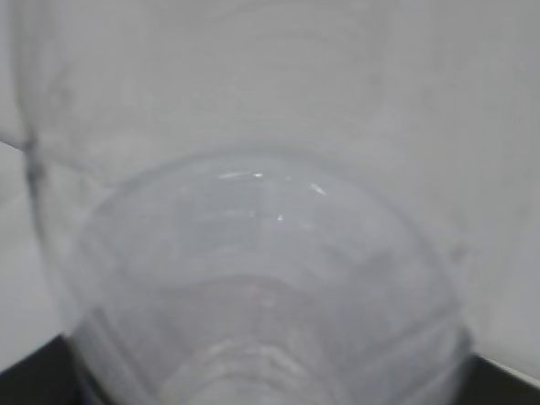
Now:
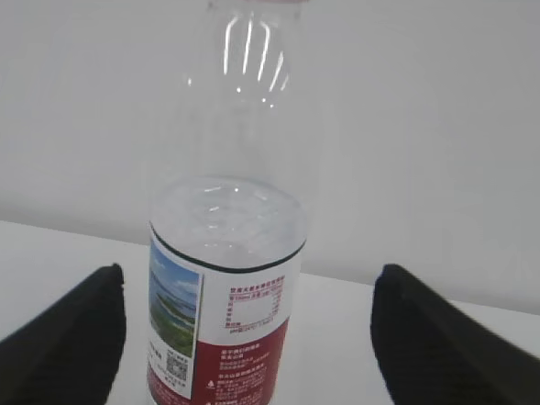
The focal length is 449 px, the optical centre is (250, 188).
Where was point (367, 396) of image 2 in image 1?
out of view
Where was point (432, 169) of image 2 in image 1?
out of view
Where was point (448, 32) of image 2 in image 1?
out of view
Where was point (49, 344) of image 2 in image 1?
on the gripper
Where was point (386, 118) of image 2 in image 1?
out of view
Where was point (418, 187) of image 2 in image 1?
out of view
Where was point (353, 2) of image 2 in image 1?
out of view
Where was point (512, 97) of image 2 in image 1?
out of view
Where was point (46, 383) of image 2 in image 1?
on the gripper
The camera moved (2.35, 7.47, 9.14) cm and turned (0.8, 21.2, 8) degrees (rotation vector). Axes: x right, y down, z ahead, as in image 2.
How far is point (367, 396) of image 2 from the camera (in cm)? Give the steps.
In image 1: out of view, so can't triangulate
Depth ≈ 24.3 cm
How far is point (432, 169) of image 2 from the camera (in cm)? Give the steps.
In image 1: out of view, so can't triangulate
Depth ≈ 29.4 cm
